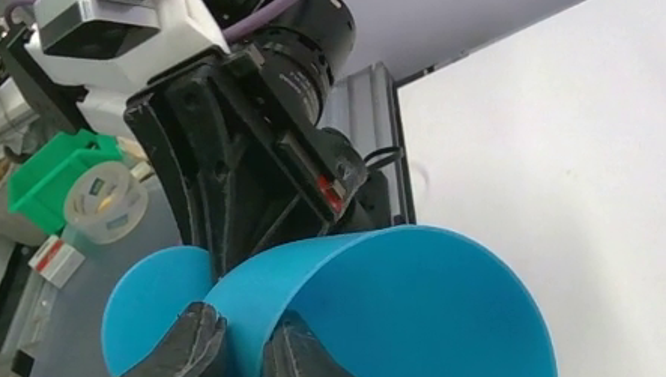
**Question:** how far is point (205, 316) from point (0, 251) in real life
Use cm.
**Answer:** 290.1

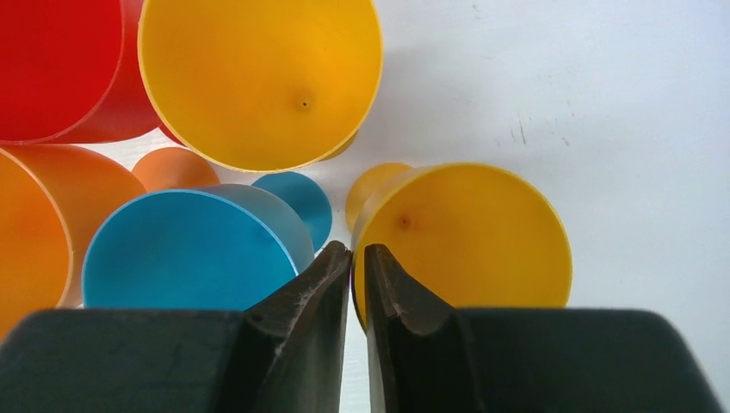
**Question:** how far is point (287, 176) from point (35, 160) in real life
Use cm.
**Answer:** 17.4

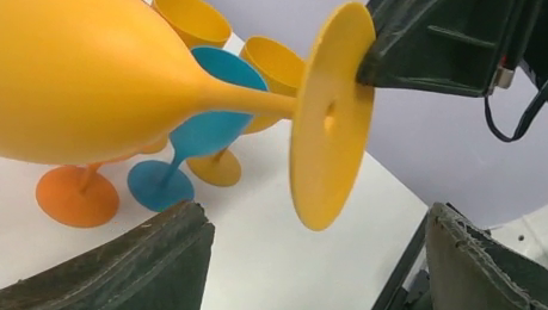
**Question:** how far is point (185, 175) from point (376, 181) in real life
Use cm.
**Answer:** 34.0

